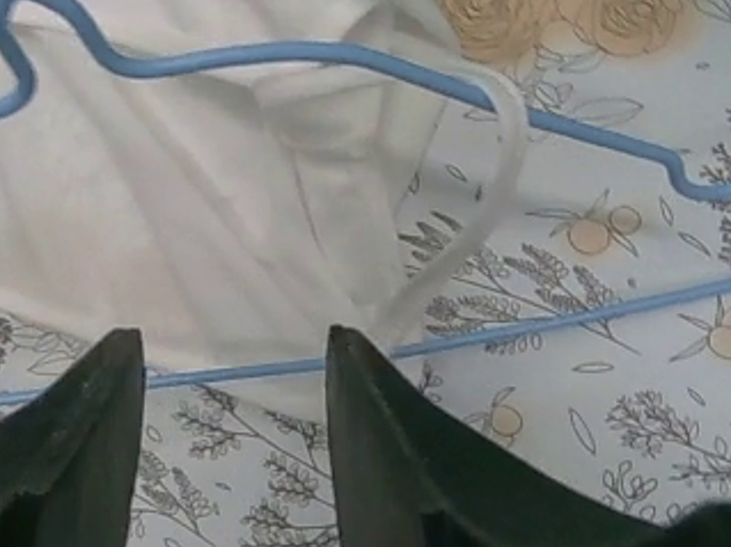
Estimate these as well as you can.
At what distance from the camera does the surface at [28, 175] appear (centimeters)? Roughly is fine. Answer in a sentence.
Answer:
The z-distance from the camera to the surface at [28, 175] is 31 cm.
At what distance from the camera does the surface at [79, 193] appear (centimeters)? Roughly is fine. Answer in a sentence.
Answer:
The z-distance from the camera to the surface at [79, 193] is 30 cm.
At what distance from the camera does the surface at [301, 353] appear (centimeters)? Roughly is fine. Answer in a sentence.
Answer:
The z-distance from the camera to the surface at [301, 353] is 29 cm.
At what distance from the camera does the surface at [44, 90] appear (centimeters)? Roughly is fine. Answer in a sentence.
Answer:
The z-distance from the camera to the surface at [44, 90] is 31 cm.
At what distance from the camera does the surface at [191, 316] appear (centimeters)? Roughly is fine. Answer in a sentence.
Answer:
The z-distance from the camera to the surface at [191, 316] is 30 cm.
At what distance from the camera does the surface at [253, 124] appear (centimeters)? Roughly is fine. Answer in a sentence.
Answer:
The z-distance from the camera to the surface at [253, 124] is 29 cm.
